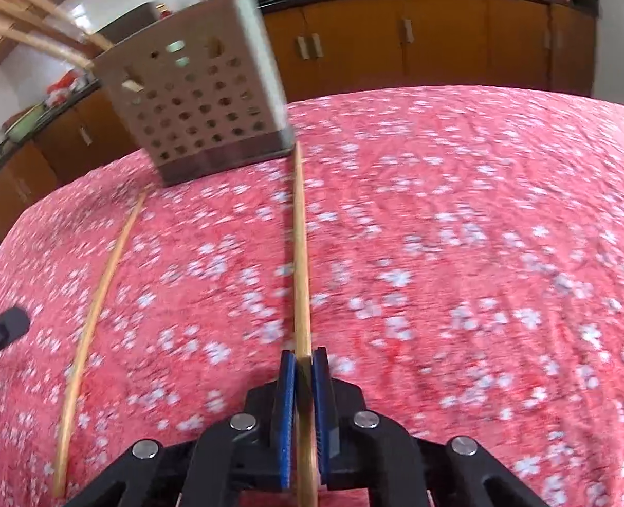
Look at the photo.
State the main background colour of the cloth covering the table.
Pinkish red
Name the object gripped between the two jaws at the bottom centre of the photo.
A thin wooden stick
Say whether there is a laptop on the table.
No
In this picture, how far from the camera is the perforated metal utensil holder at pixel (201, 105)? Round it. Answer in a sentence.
I'd say 22 centimetres.
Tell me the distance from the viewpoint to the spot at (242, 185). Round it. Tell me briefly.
About 24 centimetres from the camera.
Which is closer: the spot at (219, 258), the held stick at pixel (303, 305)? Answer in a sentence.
The held stick at pixel (303, 305) is closer to the camera.
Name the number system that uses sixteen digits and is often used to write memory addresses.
Hexadecimal
